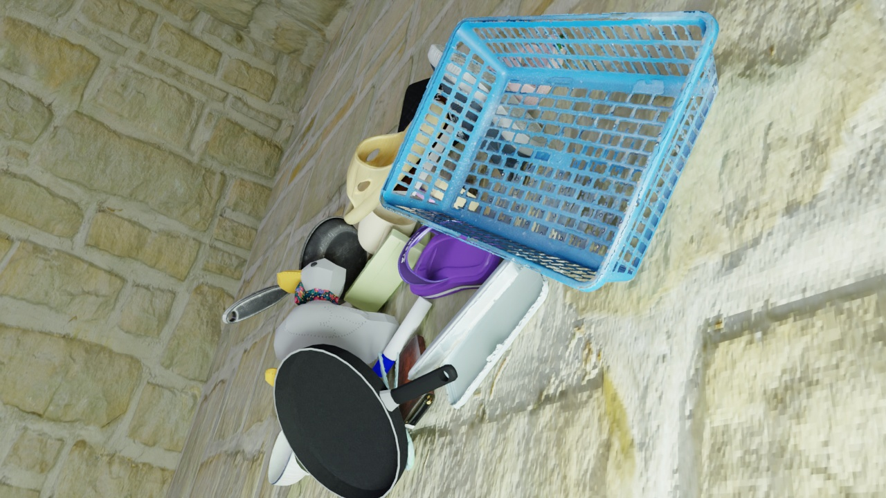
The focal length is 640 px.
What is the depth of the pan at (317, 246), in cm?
119.1
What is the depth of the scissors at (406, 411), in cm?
86.5
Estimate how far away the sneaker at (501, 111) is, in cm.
88.5
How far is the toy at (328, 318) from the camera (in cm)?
103.0
